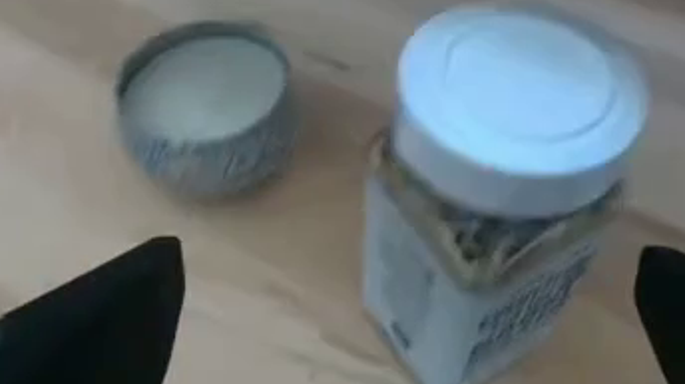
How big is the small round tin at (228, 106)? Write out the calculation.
True size ≈ 5.6 cm
Endpoints: (121, 122), (292, 97)
Apparent size = √((292 - 121)² + (122 - 97)²) = 173 px
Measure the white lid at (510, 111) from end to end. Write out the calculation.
True size ≈ 4.1 cm
Endpoints: (401, 102), (641, 123)
Apparent size = √((641 - 401)² + (123 - 102)²) = 241 px
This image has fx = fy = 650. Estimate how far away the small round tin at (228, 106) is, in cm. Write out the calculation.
Depth = focal length × true size / apparent size = 650 × 5.6 / 173 = 21.0 cm
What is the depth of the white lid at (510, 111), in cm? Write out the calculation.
Depth = focal length × true size / apparent size = 650 × 4.1 / 241 = 11.1 cm
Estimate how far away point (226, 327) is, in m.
0.199
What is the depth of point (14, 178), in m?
0.234
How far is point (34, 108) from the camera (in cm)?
25.6
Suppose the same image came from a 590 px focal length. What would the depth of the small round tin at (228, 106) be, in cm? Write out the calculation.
Depth = focal length × true size / apparent size = 590 × 5.6 / 173 = 19.1 cm
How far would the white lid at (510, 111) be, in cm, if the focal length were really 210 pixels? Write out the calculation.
Depth = focal length × true size / apparent size = 210 × 4.1 / 241 = 3.6 cm
